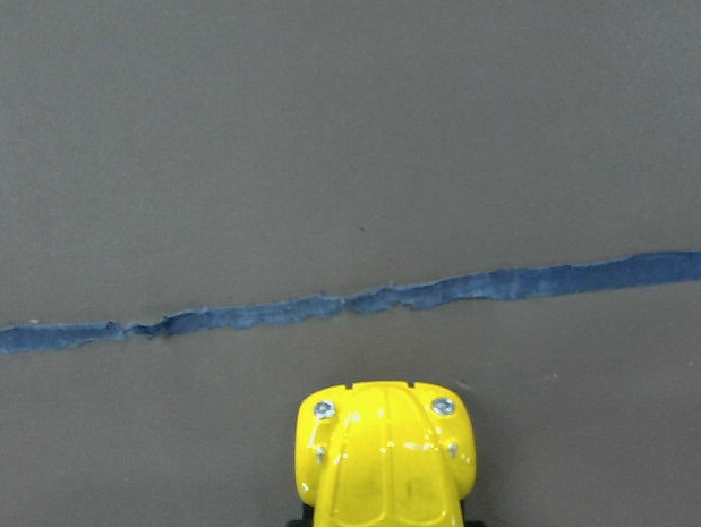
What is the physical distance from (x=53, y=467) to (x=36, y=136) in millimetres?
100

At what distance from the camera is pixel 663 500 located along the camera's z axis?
159 millimetres

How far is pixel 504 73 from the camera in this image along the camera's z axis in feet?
0.525

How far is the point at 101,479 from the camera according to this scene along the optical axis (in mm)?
159

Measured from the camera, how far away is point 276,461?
159 millimetres

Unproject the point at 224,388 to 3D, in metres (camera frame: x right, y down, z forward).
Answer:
(-0.038, 0.038, 0.159)

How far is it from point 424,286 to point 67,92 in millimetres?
123

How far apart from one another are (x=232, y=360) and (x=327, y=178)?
6.2 cm

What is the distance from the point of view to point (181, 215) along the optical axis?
15.9 cm

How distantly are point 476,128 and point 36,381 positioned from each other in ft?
0.503

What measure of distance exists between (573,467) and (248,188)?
0.426 ft

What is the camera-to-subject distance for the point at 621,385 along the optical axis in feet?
0.524

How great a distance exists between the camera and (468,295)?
0.159 meters

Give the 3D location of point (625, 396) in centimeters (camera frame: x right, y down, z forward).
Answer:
(8.4, 4.0, 16.0)

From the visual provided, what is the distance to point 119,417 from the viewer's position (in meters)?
0.159

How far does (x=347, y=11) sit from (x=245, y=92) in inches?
1.54

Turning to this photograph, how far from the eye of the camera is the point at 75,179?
0.523 ft

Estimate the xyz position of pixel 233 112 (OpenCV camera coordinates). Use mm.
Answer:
(-35, -46, 160)
